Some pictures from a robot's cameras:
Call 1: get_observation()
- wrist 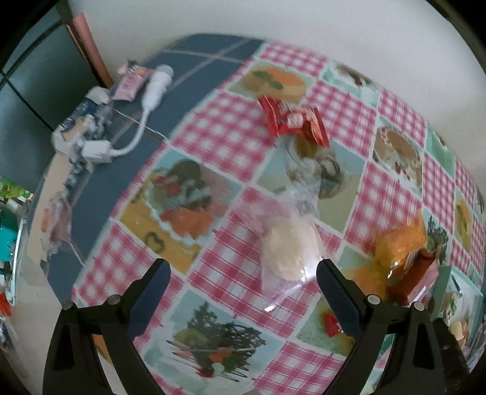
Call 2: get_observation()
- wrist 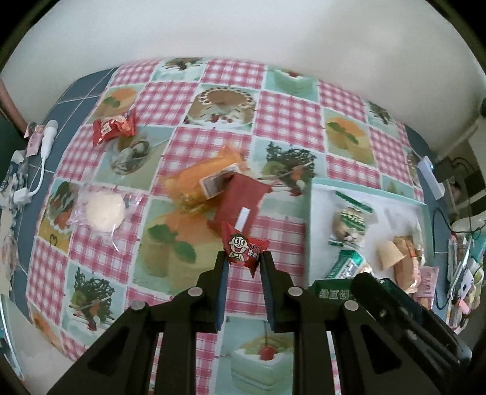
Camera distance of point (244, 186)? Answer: About 193 millimetres from the camera.
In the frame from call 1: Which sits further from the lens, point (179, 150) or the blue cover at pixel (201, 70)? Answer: Farther: the blue cover at pixel (201, 70)
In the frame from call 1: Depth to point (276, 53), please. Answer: Roughly 269 millimetres from the viewpoint.
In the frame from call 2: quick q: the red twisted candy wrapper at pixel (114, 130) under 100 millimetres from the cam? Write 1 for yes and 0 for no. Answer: 0
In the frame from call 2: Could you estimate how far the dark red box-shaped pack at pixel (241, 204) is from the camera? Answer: The depth is 194 millimetres.
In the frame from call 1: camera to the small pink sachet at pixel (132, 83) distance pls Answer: The camera is 249 millimetres from the small pink sachet at pixel (132, 83).
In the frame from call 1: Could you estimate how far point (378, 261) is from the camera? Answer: Point (378, 261) sits about 156 millimetres away.
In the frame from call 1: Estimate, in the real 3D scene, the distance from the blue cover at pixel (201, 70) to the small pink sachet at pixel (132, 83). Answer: My estimate is 137 millimetres.
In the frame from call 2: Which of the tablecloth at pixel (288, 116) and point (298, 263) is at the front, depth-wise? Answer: Closer: point (298, 263)
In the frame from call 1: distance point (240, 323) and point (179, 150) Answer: I'd say 216 millimetres.
